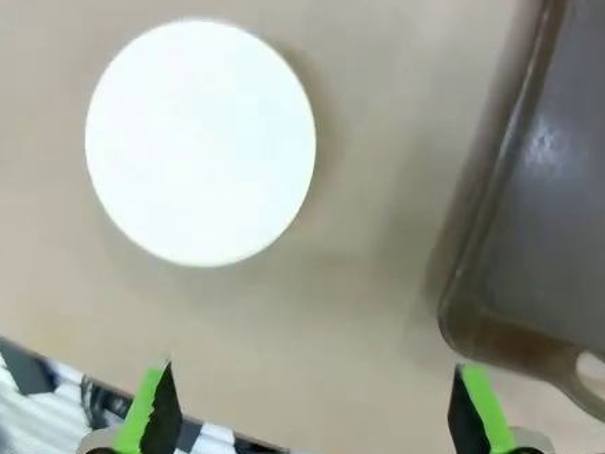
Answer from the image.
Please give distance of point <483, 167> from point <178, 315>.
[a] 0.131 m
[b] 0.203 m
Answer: [b]
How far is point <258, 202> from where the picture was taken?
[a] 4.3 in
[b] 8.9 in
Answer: [b]
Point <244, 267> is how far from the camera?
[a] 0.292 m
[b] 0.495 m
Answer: [a]
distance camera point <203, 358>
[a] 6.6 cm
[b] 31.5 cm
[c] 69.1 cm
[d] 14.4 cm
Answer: [b]
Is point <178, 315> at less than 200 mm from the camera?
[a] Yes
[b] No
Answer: [b]
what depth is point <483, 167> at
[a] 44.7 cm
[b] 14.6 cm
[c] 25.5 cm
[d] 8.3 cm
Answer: [c]
